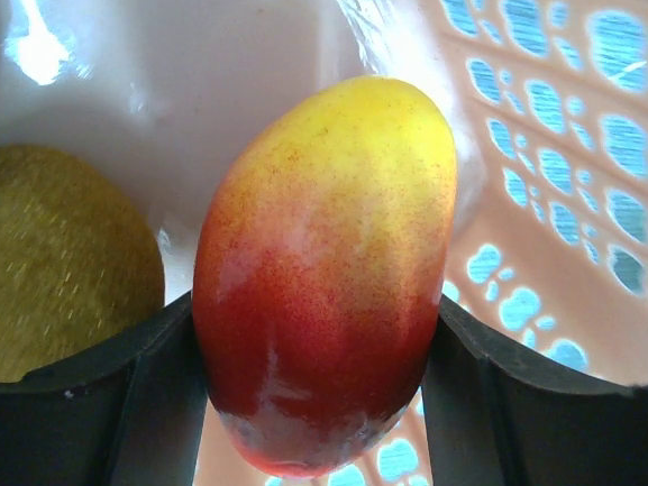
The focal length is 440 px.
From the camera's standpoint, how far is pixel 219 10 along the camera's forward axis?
11.4cm

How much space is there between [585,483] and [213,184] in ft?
0.409

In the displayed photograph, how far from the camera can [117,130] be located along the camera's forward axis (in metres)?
0.127

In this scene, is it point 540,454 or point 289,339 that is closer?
point 540,454

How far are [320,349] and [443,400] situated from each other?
0.123 ft

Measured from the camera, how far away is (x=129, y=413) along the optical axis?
7.8cm

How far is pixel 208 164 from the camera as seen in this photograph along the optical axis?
14.1 cm

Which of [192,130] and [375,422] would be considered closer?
[375,422]

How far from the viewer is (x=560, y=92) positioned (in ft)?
0.543

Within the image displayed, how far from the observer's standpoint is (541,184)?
0.636 ft

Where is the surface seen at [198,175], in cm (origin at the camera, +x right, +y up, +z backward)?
(-4.1, 2.2, -14.3)

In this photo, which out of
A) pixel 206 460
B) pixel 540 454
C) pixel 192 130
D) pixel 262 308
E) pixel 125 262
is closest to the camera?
pixel 540 454

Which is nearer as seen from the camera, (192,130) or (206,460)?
(192,130)

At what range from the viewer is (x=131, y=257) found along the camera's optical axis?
113 millimetres

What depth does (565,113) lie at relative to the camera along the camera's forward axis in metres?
0.172

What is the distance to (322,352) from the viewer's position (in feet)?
0.297

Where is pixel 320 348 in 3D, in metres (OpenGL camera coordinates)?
(-0.001, -0.022, -0.090)

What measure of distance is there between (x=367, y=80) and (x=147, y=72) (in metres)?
0.061

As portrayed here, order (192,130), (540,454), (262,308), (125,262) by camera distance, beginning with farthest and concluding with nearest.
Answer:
(192,130)
(125,262)
(262,308)
(540,454)

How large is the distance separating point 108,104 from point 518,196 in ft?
0.540

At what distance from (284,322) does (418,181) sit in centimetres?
4.1

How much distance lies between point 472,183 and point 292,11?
10.2cm

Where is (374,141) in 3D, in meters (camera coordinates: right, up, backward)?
(0.010, 0.021, -0.091)
